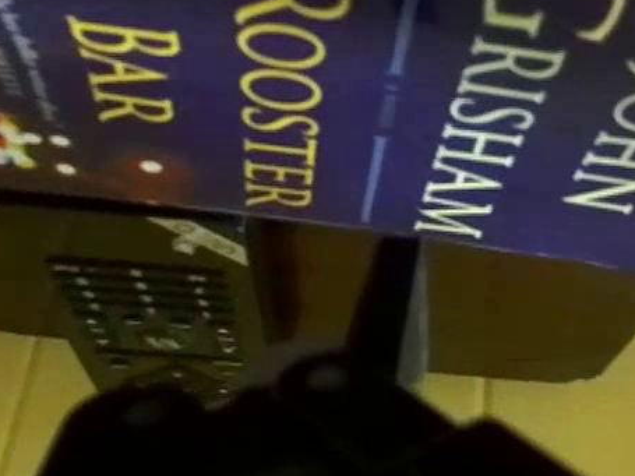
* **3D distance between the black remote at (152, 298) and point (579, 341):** 143 millimetres.
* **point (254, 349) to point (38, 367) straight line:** 133 millimetres.
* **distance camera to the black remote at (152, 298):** 264 millimetres.
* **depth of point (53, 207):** 231 millimetres.
